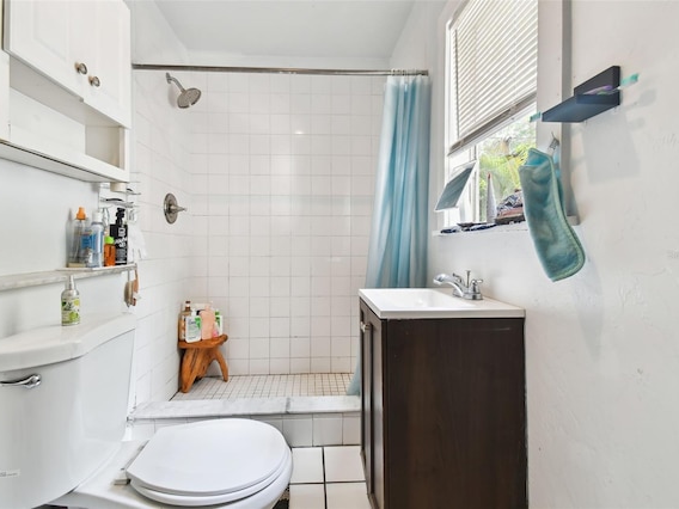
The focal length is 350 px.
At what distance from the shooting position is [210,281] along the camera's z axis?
2.51m

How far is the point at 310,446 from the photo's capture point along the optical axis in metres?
1.67

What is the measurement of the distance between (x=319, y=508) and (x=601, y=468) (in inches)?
40.5

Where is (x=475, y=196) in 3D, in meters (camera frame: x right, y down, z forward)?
(0.60, -0.26, 1.57)

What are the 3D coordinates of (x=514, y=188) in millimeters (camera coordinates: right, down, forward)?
(631, -240, 1283)

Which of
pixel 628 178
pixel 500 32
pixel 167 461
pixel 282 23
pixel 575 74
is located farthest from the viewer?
pixel 282 23

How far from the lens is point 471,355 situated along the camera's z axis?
1.02 m

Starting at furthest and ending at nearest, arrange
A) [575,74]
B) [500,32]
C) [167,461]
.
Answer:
[500,32] → [167,461] → [575,74]

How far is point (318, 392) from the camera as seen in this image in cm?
224

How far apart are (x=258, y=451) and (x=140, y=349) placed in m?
1.02

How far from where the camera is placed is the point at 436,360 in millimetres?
1007

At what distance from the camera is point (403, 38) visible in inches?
90.4

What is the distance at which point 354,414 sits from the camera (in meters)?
1.67

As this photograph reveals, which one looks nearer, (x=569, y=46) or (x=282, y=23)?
(x=569, y=46)

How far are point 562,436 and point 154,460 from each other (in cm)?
113

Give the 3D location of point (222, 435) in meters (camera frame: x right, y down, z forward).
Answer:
(-0.40, 0.62, 1.17)

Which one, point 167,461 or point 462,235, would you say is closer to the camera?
point 167,461

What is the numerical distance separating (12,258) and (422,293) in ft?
4.78

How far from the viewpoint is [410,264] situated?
5.96 feet

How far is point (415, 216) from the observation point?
72.4 inches

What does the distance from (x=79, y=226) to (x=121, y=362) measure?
557 mm

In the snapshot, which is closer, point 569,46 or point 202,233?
point 569,46

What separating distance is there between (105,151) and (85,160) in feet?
0.89
